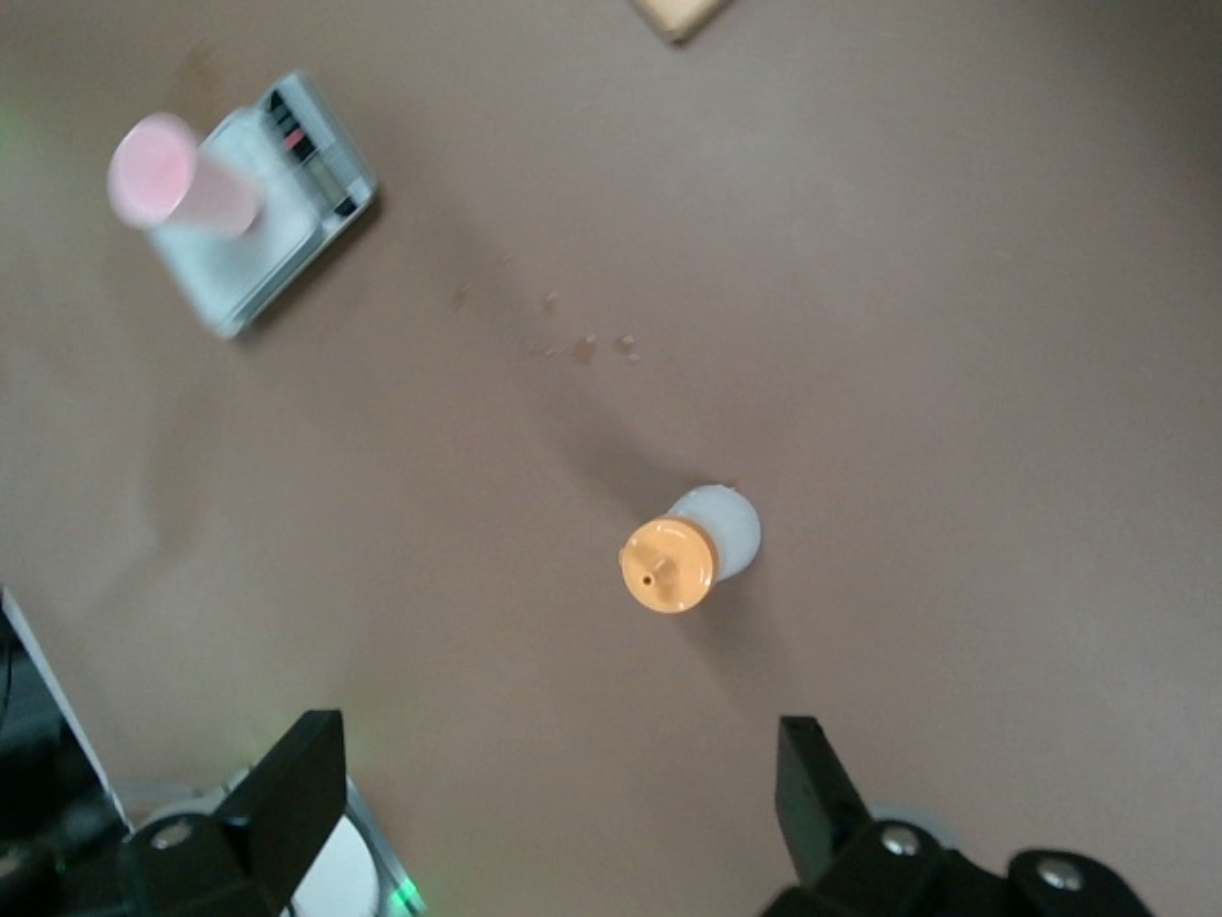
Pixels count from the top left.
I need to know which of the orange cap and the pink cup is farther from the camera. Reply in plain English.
Looks like the pink cup.
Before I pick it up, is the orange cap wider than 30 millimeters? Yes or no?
Yes.
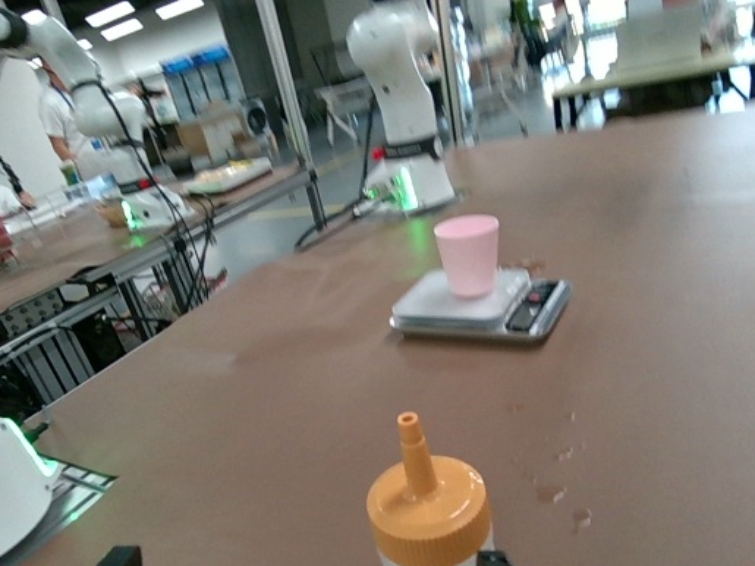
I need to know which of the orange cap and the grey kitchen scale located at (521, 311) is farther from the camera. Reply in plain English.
Looks like the grey kitchen scale.
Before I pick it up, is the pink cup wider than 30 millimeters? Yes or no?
Yes.
